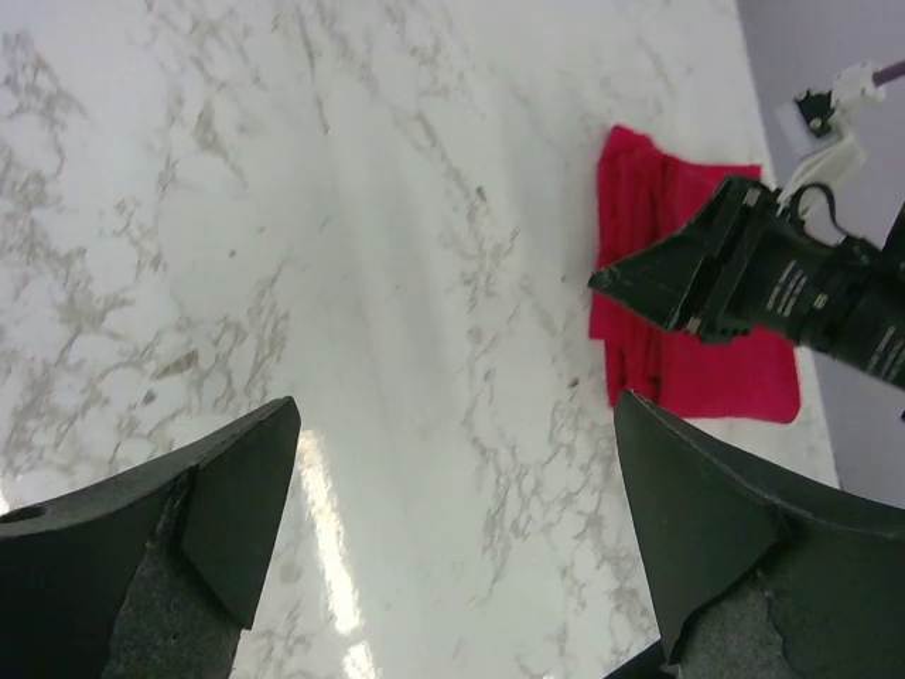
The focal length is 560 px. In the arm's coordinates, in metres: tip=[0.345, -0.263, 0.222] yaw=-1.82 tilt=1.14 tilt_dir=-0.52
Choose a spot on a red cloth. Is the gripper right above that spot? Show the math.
Red cloth: at (652, 191)
Where the gripper would land: (282, 430)
Offset right in the picture ≈ 0.284 m
Offset up in the picture ≈ 0.199 m
Picture right, in the arm's axes = (cos(yaw), sin(yaw)) = (cos(-1.82), sin(-1.82)) = (-0.247, -0.969)
Picture up, in the arm's axes = (-sin(yaw), cos(yaw)) = (0.969, -0.247)
Move = offset right × picture right + offset up × picture up = 0.284 × (-0.247, -0.969) + 0.199 × (0.969, -0.247) = (0.123, -0.324) m
New position = tip + move = (0.345, -0.263) + (0.123, -0.324) = (0.468, -0.587) m
Distance to move = √(0.123² + (-0.324)²) = 0.347 m
Lined up (within 0.02 m)? 0.347 ≥ 0.02, so no
